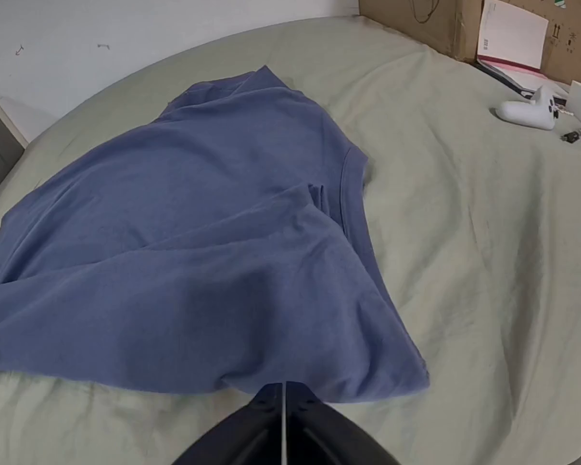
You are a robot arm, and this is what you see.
Which of the shirt near 194,253 and pixel 186,147 is the camera farther from? Pixel 186,147.
Which of pixel 90,135 and pixel 336,165 is the camera farther from? Pixel 90,135.
Which of pixel 344,337 and pixel 233,129 is the camera farther from? Pixel 233,129.
Which of pixel 132,191 and pixel 216,337 is the camera farther from? Pixel 132,191.
What's the length of the vector from pixel 186,147 to the shirt near 194,253? 0.159 meters.
Measure how far pixel 233,129 and pixel 132,191 are from each other. 0.134 meters.
